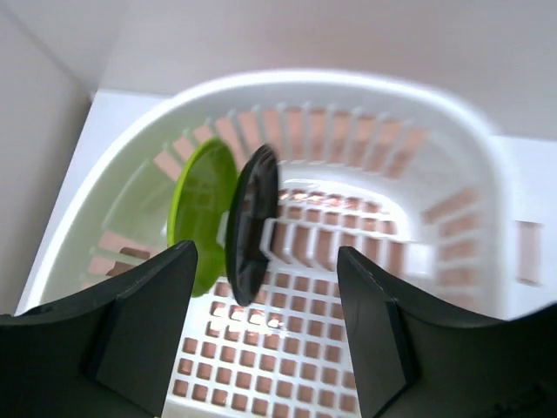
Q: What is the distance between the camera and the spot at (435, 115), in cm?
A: 26.4 cm
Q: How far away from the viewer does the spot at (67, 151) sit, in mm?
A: 479 mm
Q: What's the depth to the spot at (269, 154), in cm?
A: 29.9 cm
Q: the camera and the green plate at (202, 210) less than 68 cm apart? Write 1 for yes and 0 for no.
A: 1
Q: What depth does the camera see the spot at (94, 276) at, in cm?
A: 28.9 cm
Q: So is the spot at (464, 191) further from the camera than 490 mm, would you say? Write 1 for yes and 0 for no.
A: 0
